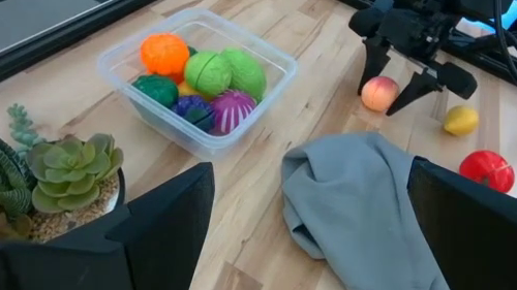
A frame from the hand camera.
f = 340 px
For a viewer looking at a mirror reflection of this photo, which item sits on the right-hand side, the ribbed orange toy fruit seen at (x=163, y=51) or the yellow lemon seen at (x=462, y=119)?
[A] the yellow lemon
[B] the ribbed orange toy fruit
B
A person stands across from the camera looking straight at it. To that person, is the yellow lemon seen at (x=462, y=119) on the right or left side of the ribbed orange toy fruit seen at (x=163, y=51)?
[A] left
[B] right
A
